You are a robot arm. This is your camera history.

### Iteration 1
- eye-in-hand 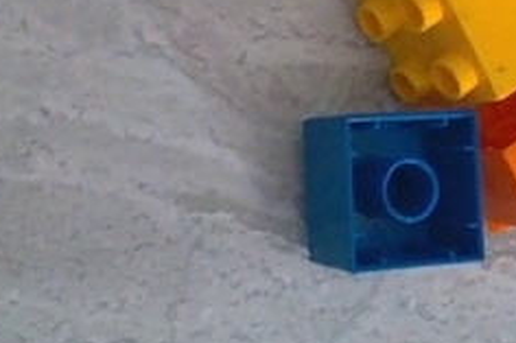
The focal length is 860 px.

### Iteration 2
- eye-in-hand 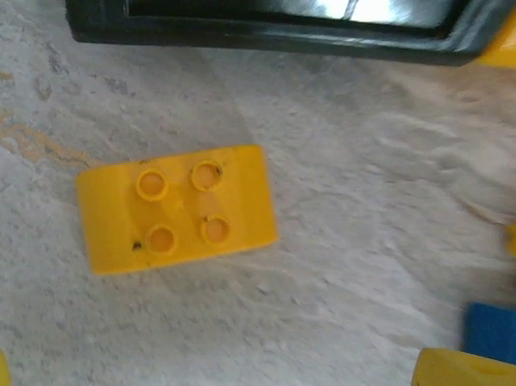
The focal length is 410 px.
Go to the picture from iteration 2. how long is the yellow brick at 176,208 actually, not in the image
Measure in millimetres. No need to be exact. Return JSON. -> {"answer_mm": 60}
